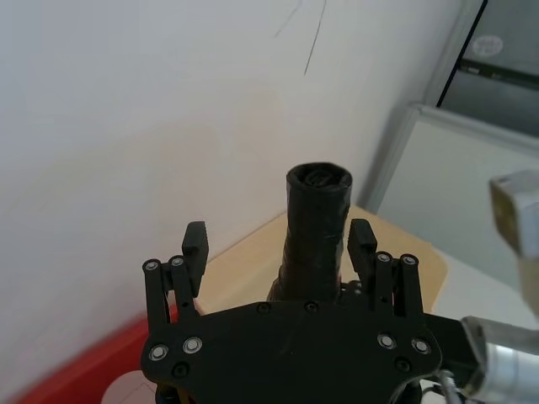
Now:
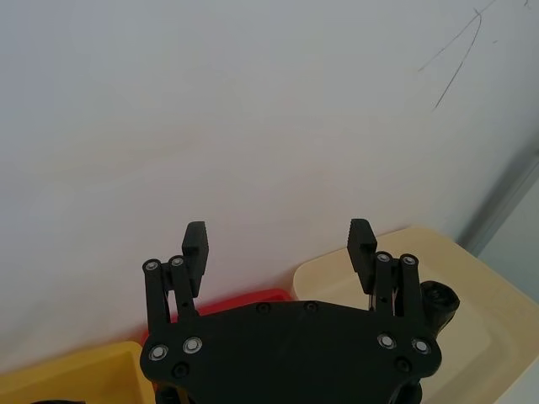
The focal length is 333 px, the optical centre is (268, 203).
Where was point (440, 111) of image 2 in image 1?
[306, 78]
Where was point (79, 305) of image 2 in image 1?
out of view
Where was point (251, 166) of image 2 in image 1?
[85, 172]
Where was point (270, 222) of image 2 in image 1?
[137, 232]
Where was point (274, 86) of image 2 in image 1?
[86, 67]
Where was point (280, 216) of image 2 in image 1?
[147, 222]
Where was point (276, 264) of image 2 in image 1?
hidden
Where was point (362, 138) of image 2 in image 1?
[227, 117]
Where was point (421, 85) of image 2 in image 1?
[280, 51]
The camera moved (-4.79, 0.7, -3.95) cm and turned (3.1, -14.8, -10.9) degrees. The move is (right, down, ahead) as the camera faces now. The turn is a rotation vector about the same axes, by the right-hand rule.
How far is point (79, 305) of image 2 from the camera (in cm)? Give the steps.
In image 1: out of view, so can't triangulate
Estimated depth ≈ 27.3 cm
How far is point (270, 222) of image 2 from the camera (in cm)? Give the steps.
In image 1: (137, 232)
Lens distortion: small
Without the rotation = (137, 232) rotated by (-3.1, 14.8, 10.9) degrees = (224, 232)
Parallax in x = 224 - 270 = -46 px
Pixels from centre = 224 - 268 = -44 px
Depth = (focal length × move right - pixels from centre × move ahead) / parallax = (333 × (-4.79) - (-44) × (-3.95)) / (-46) = (-1595.07 - 173.8) / (-46) = -1768.87 / (-46) = 38.5 cm
